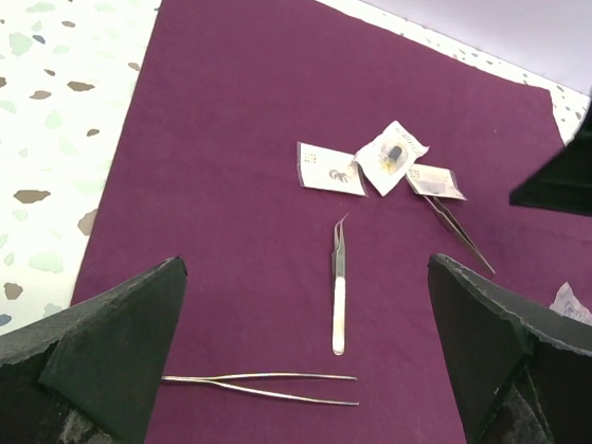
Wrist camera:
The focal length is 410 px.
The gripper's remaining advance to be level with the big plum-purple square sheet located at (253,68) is 30.4cm.
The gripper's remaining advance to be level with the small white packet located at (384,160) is 23.5cm.
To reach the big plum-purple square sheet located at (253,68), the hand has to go left.
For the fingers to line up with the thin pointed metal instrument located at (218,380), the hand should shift 6.2cm left.
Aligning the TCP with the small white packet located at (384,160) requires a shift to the right.
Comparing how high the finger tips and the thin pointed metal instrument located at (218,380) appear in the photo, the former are higher.
